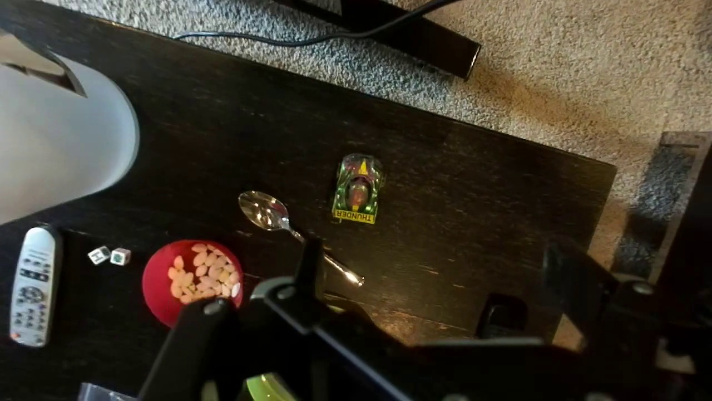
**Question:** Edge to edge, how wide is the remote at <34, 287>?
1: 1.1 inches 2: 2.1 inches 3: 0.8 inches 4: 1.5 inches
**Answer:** 2

